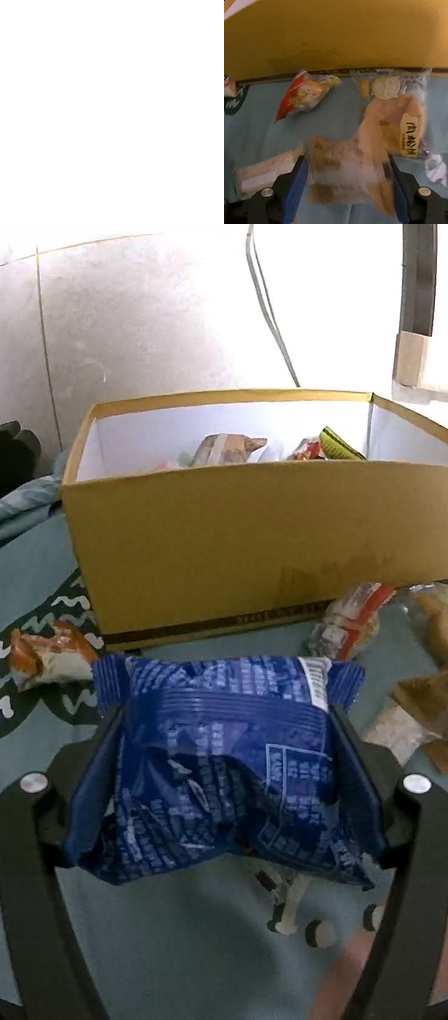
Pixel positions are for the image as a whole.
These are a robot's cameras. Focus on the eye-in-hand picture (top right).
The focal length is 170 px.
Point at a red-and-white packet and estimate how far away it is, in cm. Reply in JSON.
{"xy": [304, 97], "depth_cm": 15.5}
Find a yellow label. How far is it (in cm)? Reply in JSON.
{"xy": [404, 123], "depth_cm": 12.2}
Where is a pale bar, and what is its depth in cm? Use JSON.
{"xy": [265, 173], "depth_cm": 15.4}
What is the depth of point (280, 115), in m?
0.161
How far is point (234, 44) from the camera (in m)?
0.140
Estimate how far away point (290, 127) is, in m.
0.186
